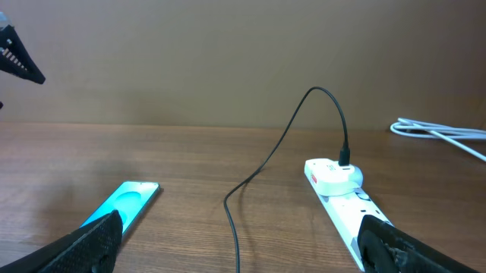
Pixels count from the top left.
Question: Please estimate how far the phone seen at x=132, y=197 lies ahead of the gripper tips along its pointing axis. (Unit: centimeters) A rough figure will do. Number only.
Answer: 24

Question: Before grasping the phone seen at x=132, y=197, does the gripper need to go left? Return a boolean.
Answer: True

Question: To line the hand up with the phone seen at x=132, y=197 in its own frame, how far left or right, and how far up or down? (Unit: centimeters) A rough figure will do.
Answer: left by 17, down by 18

